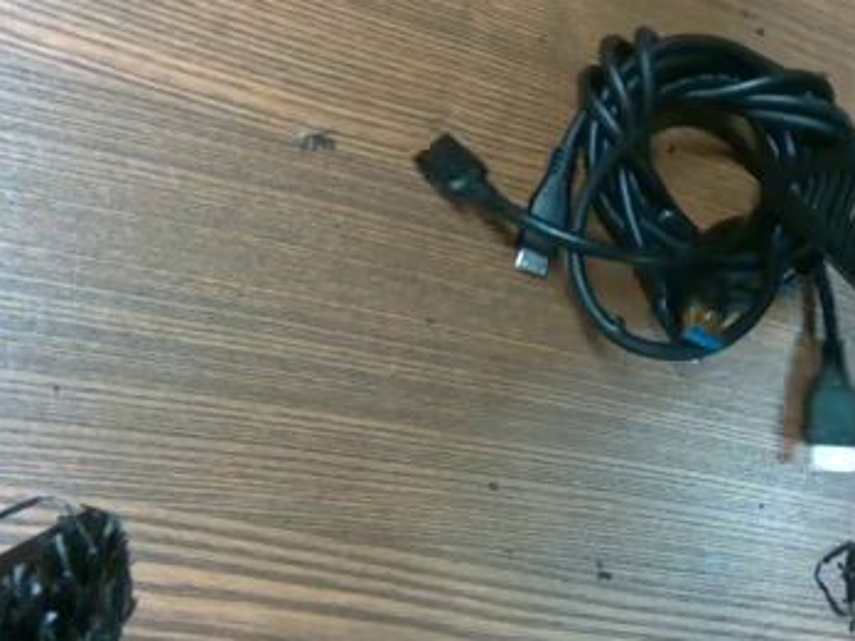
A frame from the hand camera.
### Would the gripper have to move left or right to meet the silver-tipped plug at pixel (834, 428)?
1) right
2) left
1)

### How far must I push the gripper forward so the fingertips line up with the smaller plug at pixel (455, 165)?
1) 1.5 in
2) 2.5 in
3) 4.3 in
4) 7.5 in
4)

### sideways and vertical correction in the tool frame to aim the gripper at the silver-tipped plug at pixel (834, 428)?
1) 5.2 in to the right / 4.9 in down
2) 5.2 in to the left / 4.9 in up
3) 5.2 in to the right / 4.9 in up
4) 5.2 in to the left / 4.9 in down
1)

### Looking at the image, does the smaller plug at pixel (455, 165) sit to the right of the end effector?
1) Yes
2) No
2)

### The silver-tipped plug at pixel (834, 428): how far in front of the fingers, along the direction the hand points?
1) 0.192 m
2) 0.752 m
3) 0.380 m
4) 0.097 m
1)

